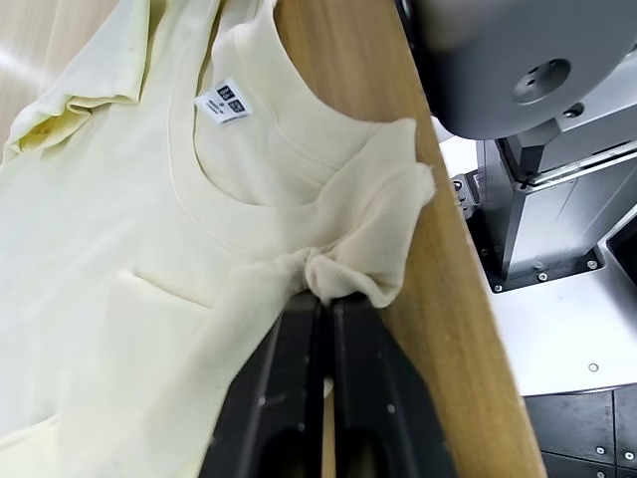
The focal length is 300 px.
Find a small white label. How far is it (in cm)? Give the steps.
Position in the image: (220, 103)
Edge pixels: (213, 88), (231, 119)
Span in pixels = √((231 − 213)² + (119 − 88)²) = 36 px
Physical span ≈ 1.7 cm
Distance from the camera = focal length × physical span ÷ span in pixels = 300 × 1.7 ÷ 36 = 14.2 cm
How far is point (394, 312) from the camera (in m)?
0.092
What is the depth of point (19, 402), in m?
0.185
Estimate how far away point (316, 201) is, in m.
0.113
